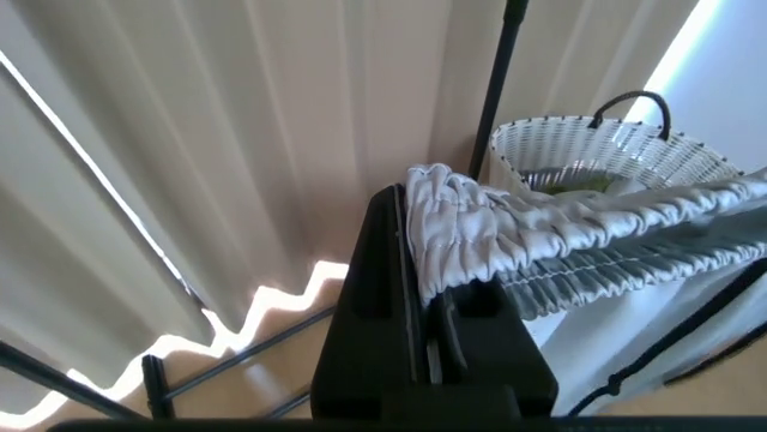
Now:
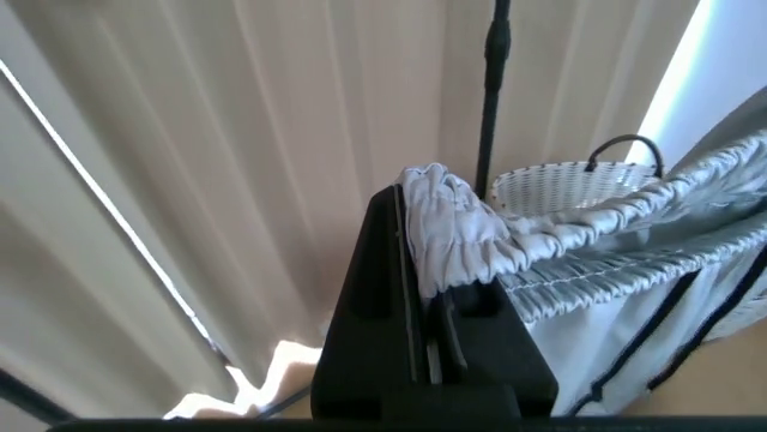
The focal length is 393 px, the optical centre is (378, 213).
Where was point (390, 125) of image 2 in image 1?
[388, 61]
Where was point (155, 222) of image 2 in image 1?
[120, 154]
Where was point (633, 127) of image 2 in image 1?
[641, 81]
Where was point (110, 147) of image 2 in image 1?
[60, 59]
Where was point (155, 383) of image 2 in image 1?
[128, 327]
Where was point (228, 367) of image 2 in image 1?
[204, 311]
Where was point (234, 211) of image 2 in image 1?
[211, 147]
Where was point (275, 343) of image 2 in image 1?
[254, 288]
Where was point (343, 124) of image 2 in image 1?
[337, 54]
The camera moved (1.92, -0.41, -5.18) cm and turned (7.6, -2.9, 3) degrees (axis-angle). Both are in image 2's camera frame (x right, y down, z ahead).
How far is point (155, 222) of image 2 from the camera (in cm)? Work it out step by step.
In image 1: (120, 154)
Lens distortion: small
Corrected for the turn = (120, 154) rotated by (-7.6, 2.9, -3) degrees = (148, 220)
Parallax in x = 148 − 155 = -7 px, too small to triangulate
Estimated depth ≈ 61.4 cm
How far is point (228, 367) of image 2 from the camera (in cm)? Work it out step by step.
In image 1: (204, 311)
Lens distortion: small
Corrected for the turn = (204, 311) rotated by (-7.6, 2.9, -3) degrees = (227, 375)
Parallax in y = 375 − 367 = 8 px, too small to triangulate
Estimated depth ≈ 91.9 cm
